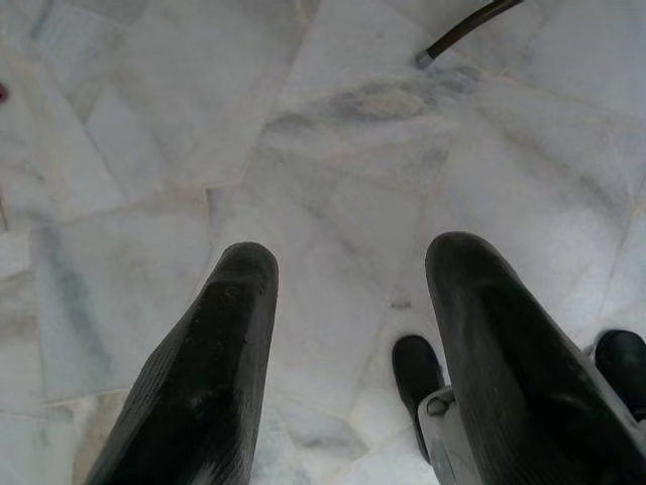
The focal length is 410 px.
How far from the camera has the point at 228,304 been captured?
6.9 cm

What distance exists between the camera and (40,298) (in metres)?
0.746

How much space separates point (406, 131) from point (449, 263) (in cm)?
66.0

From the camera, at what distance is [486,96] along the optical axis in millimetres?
717

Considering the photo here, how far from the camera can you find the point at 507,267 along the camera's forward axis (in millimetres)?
86

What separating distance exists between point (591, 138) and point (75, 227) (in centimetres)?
93.7

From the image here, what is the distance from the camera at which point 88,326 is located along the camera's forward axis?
0.725m

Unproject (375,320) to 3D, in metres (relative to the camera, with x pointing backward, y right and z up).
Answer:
(-0.662, 0.081, -0.129)

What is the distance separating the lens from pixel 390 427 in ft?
2.089

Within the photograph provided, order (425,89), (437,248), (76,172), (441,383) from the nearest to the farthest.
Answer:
(437,248)
(441,383)
(425,89)
(76,172)

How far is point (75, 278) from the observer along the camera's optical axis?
0.746 metres

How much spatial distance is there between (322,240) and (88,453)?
0.537 metres

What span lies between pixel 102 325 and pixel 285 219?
376 mm

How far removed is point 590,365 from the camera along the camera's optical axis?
0.211 feet

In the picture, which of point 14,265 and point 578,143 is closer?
point 578,143

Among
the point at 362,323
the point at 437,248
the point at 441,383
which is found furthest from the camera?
the point at 362,323

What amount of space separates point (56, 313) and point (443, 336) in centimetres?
83.3

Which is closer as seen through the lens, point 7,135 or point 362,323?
point 362,323

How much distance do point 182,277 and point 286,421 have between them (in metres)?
0.300

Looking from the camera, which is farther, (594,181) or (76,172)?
(76,172)

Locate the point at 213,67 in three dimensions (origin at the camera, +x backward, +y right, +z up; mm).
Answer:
(-812, -223, 345)

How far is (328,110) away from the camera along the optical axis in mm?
743

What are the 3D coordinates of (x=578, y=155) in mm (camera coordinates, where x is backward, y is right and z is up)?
(-680, 423, 143)
